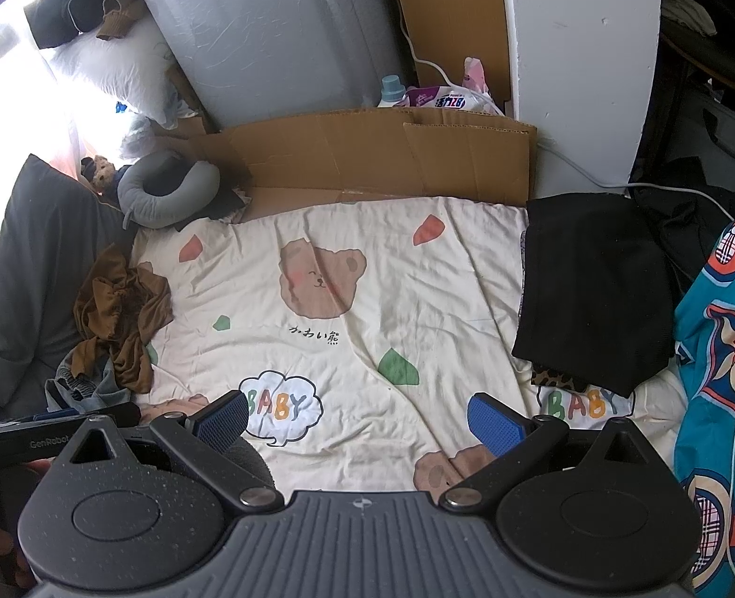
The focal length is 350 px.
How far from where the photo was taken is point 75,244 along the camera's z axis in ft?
2.223

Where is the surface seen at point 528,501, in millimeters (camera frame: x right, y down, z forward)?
(29, 36, 52)

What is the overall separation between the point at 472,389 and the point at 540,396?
0.105 metres

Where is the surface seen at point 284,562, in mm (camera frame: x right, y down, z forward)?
(-12, 38, 40)

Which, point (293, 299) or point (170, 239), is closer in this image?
point (293, 299)

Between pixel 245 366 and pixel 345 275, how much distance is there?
26.2cm

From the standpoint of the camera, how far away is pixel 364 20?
23.60 inches

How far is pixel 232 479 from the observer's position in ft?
0.202

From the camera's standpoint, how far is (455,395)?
51.1 centimetres

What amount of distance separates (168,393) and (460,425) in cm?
58.1

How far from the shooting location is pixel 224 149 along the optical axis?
856 mm

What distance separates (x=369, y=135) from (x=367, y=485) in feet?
2.088

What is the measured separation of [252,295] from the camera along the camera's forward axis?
728mm

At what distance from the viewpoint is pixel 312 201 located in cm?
86.3

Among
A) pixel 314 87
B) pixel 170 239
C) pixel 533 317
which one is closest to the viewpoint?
pixel 533 317

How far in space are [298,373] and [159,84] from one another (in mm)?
747

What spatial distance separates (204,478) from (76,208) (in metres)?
0.995

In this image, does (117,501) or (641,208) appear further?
(641,208)

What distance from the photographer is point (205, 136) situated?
818 mm

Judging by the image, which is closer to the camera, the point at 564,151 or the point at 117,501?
the point at 117,501

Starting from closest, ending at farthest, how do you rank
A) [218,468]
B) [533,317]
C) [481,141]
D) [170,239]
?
1. [218,468]
2. [533,317]
3. [481,141]
4. [170,239]

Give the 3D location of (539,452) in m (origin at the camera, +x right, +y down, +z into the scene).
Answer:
(0.040, 0.035, 0.070)

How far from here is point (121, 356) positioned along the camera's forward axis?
66.9 cm
